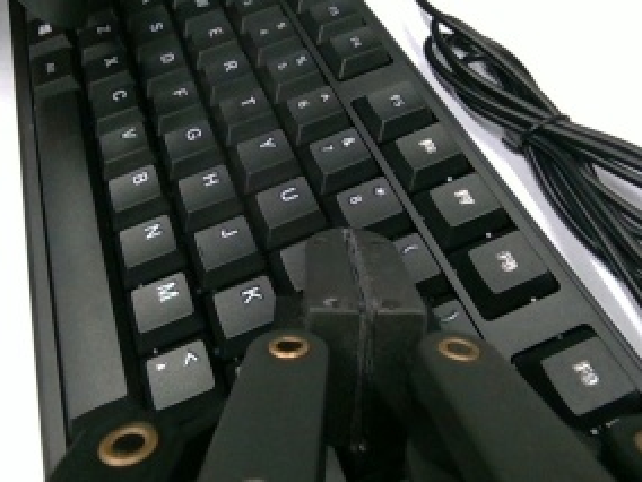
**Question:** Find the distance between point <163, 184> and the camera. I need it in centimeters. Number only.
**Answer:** 14.1

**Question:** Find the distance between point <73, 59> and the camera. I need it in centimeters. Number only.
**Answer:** 17.2

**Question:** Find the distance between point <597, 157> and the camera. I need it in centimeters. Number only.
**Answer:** 14.4

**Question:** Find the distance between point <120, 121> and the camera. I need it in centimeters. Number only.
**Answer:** 15.2

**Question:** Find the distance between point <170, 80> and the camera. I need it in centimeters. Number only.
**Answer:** 15.9

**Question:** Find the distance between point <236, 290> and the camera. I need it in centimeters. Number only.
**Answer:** 11.9

